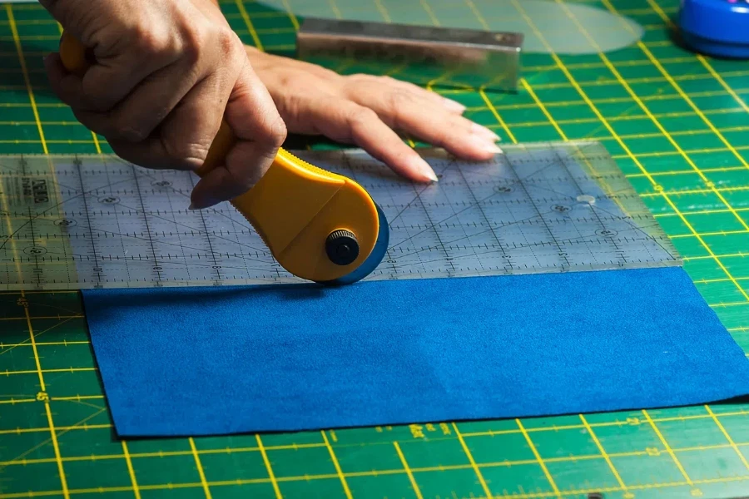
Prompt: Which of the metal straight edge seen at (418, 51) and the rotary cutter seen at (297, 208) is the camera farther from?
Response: The metal straight edge.

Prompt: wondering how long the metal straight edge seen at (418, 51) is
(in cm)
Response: 12.7cm.

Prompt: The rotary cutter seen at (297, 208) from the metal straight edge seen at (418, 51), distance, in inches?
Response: 9.6in.

